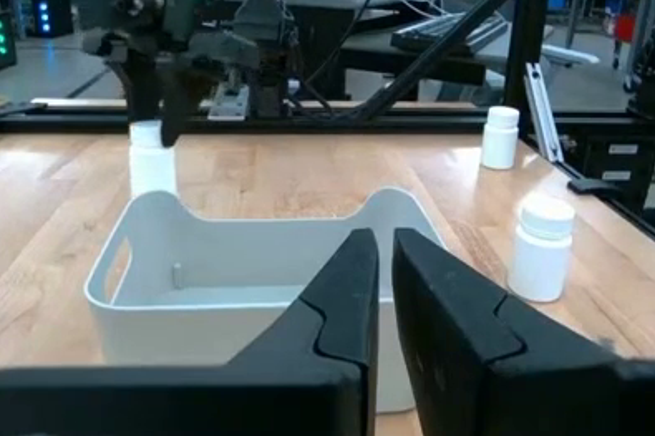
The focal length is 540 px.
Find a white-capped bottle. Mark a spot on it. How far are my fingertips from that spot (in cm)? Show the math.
Where the fingertips would meet: at (381, 245), depth ~ 11.0 cm
White-capped bottle: at (501, 123), depth ~ 64.6 cm
Forward = object depth - fingertip depth = 64.6 - 11.0 = 53.6 cm
Right of the fingertips ~ 19.5 cm
Down from the fingertips ~ -5.2 cm
Straight-line distance = sqrt(forward**2 + right**2 + down**2) = sqrt(53.6**2 + 19.5**2 + (-5.2)**2) = 57.3 cm
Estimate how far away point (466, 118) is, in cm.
80.9
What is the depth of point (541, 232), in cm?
38.9
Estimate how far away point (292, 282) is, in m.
0.409
